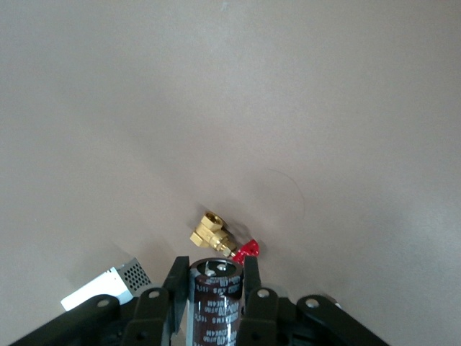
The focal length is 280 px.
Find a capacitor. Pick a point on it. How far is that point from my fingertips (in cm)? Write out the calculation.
Where the fingertips would meet: at (215, 281), depth: about 16.4 cm
Capacitor: at (214, 303), depth: about 13.6 cm
Ahead = object depth - fingertip depth = 13.6 - 16.4 = -2.8 cm
Right of the fingertips: about 0.1 cm
Down from the fingertips: about 0.0 cm
Total distance = sqrt(ahead^2 + right^2 + down^2) = sqrt((-2.8)^2 + 0.1^2 + 0.0^2) = 2.8 cm
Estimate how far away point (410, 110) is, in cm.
26.8
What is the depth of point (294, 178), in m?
0.300
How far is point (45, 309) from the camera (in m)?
0.397
